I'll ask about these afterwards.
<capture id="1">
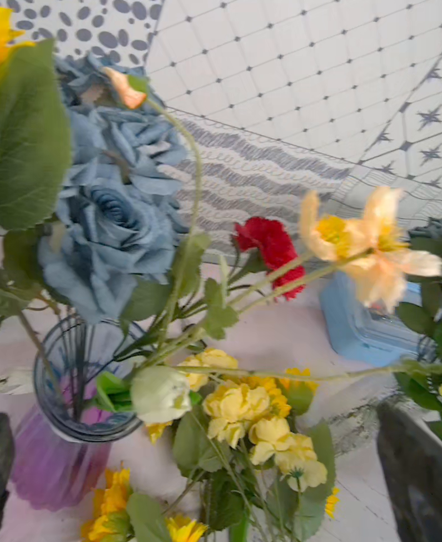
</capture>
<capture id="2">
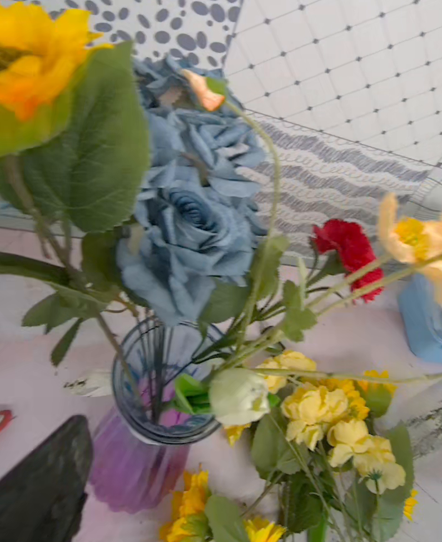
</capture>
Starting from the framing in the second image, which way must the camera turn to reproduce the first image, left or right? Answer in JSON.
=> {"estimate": "right"}
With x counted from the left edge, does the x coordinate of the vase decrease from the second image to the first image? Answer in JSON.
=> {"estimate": "yes"}
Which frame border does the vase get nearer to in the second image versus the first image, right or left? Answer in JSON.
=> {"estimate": "right"}
